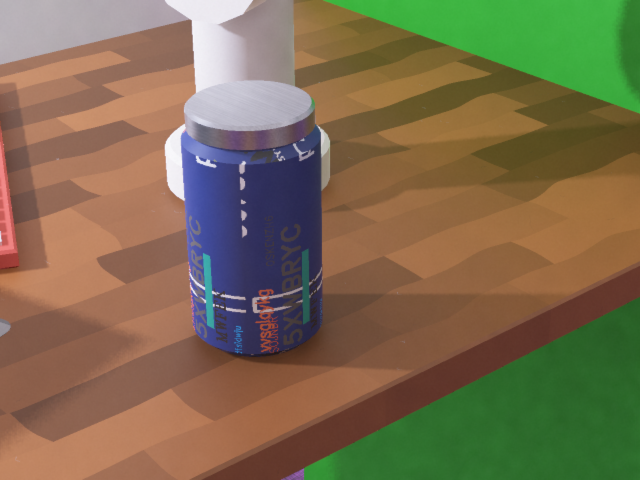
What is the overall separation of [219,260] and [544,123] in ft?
1.433

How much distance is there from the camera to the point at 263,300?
27.57 inches

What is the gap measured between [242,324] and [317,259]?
2.27 inches

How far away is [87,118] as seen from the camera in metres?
1.055

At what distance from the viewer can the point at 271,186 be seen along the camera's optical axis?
669 millimetres

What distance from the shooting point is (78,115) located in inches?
41.80

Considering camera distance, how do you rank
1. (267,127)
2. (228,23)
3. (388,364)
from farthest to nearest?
(228,23) > (388,364) > (267,127)

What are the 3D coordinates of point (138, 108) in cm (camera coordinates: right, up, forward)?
(-15.9, 11.5, 107.5)

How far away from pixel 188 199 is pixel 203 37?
207mm

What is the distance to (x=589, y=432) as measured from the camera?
1.225 m

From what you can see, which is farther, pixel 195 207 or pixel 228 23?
pixel 228 23

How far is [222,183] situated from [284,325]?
0.319 feet

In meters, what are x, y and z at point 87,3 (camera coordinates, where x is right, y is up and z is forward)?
(-0.279, 0.284, 1.474)

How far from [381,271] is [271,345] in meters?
0.127

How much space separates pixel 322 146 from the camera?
2.991ft

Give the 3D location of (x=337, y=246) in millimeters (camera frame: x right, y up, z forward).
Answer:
(12, -4, 846)

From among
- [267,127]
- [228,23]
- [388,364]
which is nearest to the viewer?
[267,127]

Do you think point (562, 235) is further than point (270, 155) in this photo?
Yes

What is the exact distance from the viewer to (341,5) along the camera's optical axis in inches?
52.38

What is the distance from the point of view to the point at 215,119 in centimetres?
66.4

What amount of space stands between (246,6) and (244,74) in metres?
0.062

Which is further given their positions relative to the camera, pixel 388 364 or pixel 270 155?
pixel 388 364

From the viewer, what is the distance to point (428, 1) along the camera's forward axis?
122.0 cm
